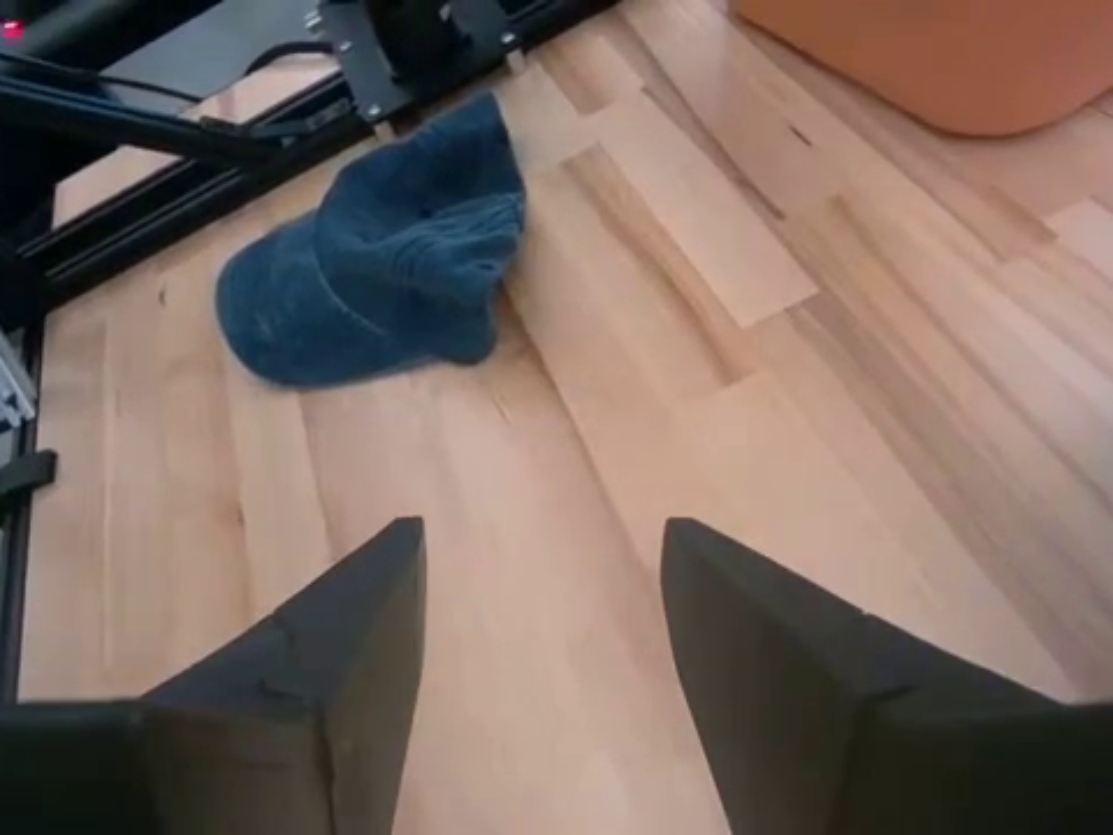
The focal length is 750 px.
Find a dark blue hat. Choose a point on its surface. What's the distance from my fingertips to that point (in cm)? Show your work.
Where the fingertips would meet: pixel (555, 551), depth ≈ 10.9 cm
Dark blue hat: pixel (355, 293), depth ≈ 41.0 cm
Ahead = object depth − fingertip depth = 41.0 − 10.9 = 30.1 cm
Right of the fingertips ≈ -8.0 cm
Down from the fingertips ≈ -8.9 cm
Straight-line distance = √(ahead² + right² + down²) = √(30.1² + (-8.0)² + (-8.9)²) = 32.4 cm
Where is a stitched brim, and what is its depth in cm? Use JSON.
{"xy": [297, 337], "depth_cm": 42.9}
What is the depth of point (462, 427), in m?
0.394
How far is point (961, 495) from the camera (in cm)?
29.3
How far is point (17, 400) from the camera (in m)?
0.529
